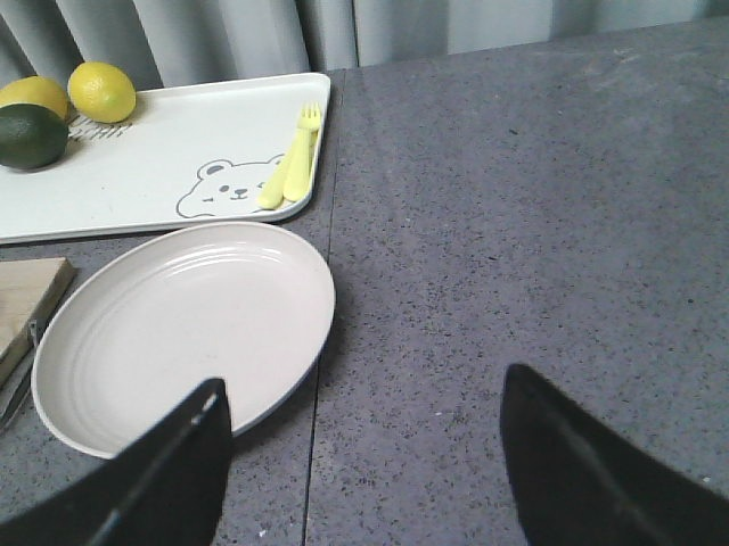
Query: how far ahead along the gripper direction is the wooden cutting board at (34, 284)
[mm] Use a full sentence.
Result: Only counting the approach direction, the wooden cutting board at (34, 284) is forward of the fingertip plane by 305 millimeters.
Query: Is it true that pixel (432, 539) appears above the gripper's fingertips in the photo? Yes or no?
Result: No.
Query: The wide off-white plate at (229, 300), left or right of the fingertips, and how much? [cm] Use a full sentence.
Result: The left/right displacement of the wide off-white plate at (229, 300) relative to the tool tip is 10.2 centimeters left.
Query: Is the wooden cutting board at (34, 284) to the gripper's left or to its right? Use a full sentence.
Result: Relative to the end effector, the wooden cutting board at (34, 284) falls on the left.
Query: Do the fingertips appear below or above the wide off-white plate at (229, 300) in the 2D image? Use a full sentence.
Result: In the 2D image, the fingertips are below the wide off-white plate at (229, 300).
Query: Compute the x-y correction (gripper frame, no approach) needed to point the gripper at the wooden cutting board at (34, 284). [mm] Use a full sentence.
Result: The sideways and vertical offset from the gripper's axis to the wooden cutting board at (34, 284) is 259 millimeters left and 102 millimeters down.
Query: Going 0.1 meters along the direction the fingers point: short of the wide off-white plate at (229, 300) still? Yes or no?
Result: yes
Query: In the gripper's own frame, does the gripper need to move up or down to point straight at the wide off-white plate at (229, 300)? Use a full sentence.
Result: For pointing at the wide off-white plate at (229, 300), the required vertical shift in gripper coordinates is down.
